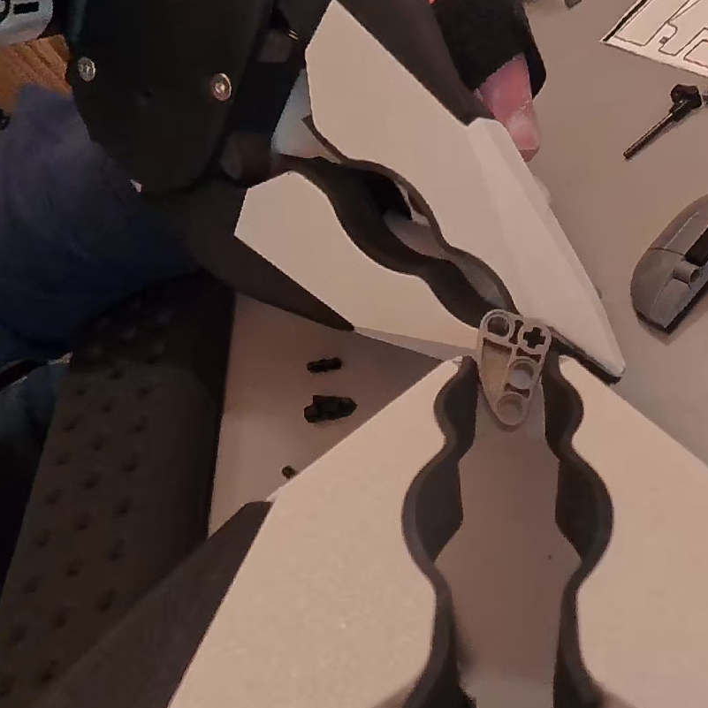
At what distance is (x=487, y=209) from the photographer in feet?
0.517

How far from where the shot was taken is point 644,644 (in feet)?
0.219

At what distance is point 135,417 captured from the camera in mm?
362

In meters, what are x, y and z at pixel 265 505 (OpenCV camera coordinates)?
(-0.010, 0.020, 0.096)

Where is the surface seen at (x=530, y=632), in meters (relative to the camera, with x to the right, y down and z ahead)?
(0.056, 0.089, 0.210)

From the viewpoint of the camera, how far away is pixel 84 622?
0.298 metres

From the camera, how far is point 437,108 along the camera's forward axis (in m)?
0.159

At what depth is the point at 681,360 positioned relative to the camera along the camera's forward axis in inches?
9.25

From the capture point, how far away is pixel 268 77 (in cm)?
18.7

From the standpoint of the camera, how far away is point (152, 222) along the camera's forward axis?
1.225 feet

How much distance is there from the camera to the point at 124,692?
72 millimetres
